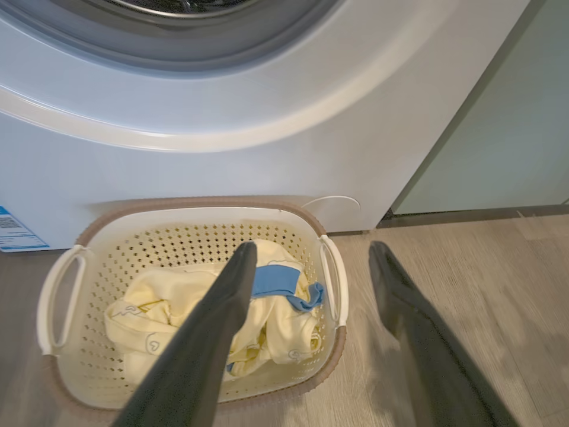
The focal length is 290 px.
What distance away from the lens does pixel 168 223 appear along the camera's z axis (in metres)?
0.40

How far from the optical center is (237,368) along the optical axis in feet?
1.19

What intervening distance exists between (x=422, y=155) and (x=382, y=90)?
0.13 meters

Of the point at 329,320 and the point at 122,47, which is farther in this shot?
the point at 329,320

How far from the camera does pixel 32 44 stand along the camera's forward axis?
0.23 meters

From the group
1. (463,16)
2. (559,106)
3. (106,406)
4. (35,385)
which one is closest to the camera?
(463,16)

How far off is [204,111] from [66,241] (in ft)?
1.03

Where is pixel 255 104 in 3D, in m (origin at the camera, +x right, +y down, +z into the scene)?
(-0.029, -0.110, 0.295)

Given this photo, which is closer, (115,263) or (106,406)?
(106,406)

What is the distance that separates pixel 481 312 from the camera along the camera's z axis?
1.618 feet

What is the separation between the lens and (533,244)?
1.960 feet

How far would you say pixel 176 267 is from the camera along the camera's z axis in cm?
38.3

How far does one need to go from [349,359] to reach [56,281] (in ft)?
1.24

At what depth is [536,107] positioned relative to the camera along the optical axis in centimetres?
31.6

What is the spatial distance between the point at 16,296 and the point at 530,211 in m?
1.03

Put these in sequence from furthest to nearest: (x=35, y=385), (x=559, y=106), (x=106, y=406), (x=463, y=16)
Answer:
(x=35, y=385) > (x=559, y=106) > (x=106, y=406) > (x=463, y=16)

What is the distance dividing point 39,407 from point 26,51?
1.341 ft

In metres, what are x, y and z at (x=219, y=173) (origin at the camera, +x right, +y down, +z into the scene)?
(-0.076, -0.048, 0.356)

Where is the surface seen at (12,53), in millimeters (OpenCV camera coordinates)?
(-218, -128, 237)

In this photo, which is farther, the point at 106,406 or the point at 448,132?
the point at 448,132

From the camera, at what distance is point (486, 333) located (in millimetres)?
470

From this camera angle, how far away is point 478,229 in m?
0.61

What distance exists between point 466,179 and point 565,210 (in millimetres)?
514
